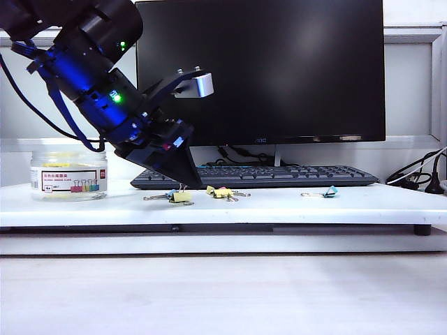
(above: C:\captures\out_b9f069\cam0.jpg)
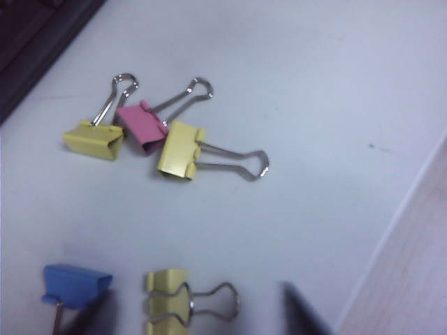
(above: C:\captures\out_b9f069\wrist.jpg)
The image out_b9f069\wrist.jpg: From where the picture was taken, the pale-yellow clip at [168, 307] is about 12.4 cm away.
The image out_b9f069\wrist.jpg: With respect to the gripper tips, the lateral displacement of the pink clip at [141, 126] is 3.3 cm left.
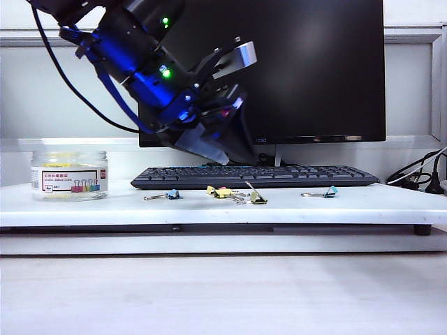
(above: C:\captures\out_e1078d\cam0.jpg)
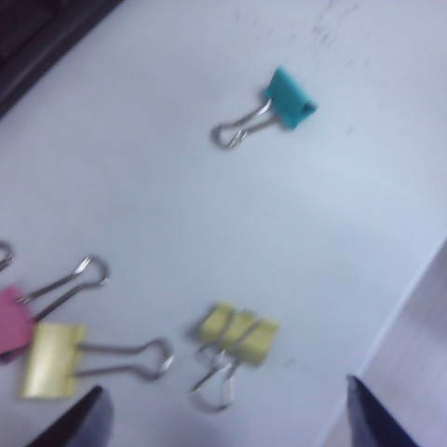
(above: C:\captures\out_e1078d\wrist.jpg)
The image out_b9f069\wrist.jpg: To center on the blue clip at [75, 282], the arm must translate left.
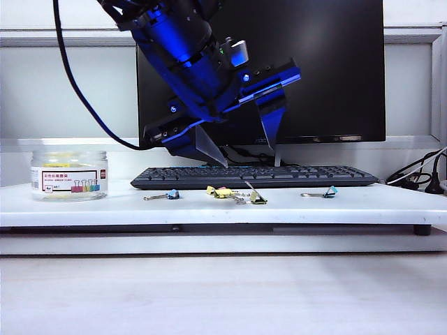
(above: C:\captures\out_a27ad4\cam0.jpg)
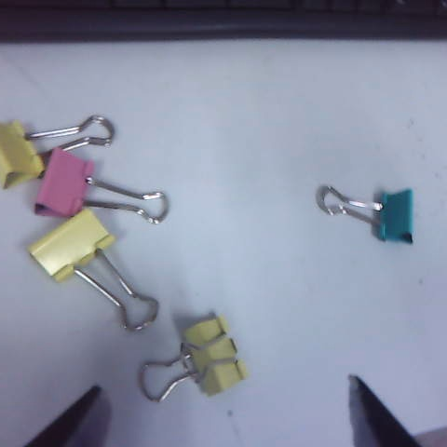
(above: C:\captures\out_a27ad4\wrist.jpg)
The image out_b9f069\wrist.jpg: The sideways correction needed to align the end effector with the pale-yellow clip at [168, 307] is 1.5 cm left.
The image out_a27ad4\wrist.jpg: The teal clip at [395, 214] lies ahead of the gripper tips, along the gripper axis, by 12.1 cm.
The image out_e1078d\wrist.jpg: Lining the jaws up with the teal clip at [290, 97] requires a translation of 1.8 cm right and 3.5 cm up.
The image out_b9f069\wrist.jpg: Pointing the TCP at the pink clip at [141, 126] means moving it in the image up.
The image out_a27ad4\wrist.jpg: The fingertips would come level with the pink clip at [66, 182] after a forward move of 8.4 cm.
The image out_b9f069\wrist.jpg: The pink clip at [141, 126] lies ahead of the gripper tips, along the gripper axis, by 7.5 cm.
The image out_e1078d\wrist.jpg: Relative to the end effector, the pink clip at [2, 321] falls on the left.
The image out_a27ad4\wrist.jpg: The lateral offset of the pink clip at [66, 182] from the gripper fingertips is 6.8 cm left.
